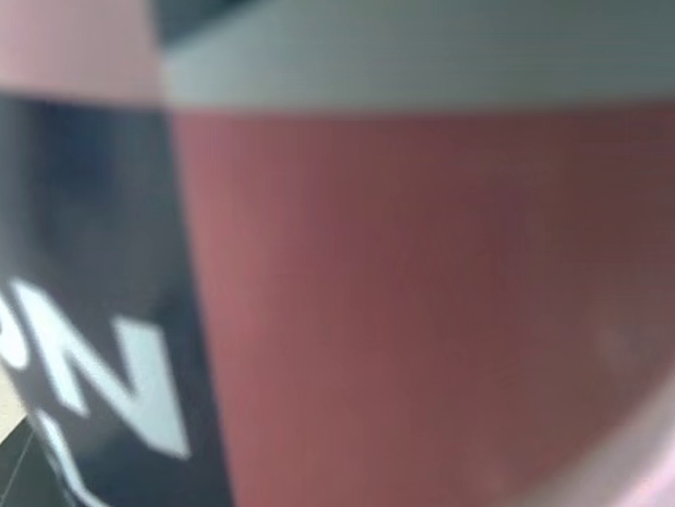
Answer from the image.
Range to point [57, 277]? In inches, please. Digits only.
1.9
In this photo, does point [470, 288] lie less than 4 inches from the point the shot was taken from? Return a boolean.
True
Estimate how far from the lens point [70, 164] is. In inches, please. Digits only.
1.7
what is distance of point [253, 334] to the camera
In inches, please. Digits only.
1.8
